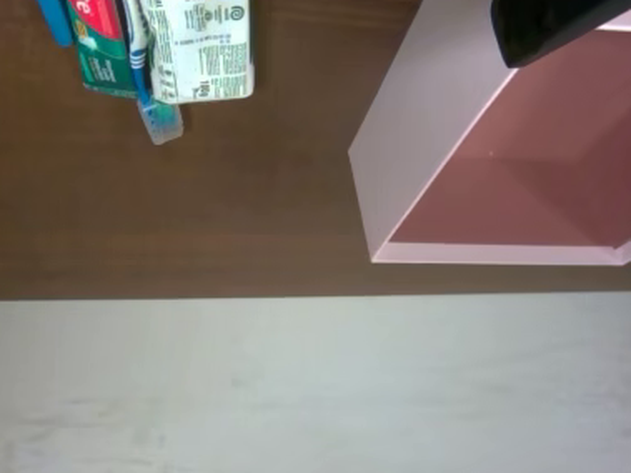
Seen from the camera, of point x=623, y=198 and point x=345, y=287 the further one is point x=345, y=287.
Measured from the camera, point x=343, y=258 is 57.6 centimeters away.
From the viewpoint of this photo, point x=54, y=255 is 49.0 centimeters away.
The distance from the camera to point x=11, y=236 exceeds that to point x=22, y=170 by 7.5 centimeters.
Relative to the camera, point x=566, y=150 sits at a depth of 45.0 centimeters.
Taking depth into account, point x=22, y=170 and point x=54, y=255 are 13.7 centimeters apart.
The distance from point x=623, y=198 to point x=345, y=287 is 30.4 centimeters.
